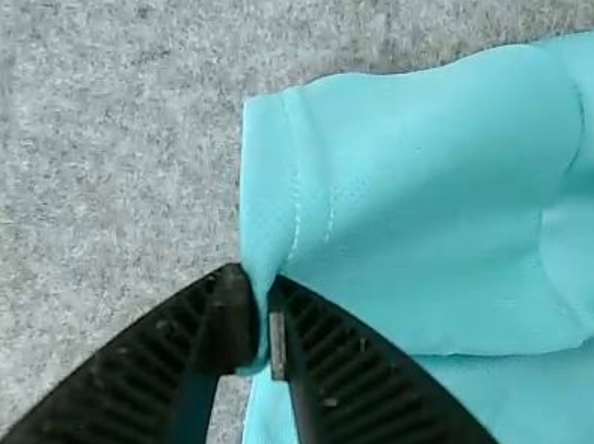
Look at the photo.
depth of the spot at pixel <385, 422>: 9.3 centimetres.
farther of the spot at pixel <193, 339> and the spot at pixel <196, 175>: The spot at pixel <196, 175>.
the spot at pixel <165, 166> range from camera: 21.6 centimetres.
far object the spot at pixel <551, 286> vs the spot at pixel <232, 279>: The spot at pixel <551, 286>.
